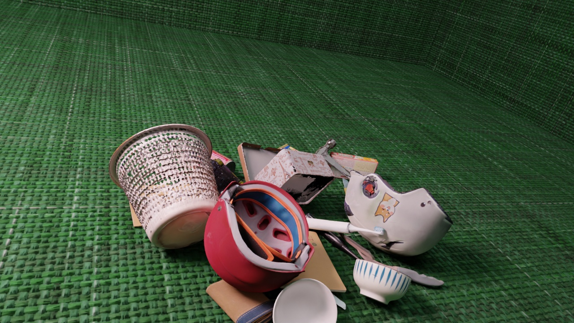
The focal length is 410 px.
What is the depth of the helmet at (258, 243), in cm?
79.2
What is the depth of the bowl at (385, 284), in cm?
84.5
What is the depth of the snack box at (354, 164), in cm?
130.7
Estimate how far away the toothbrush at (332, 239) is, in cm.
99.0
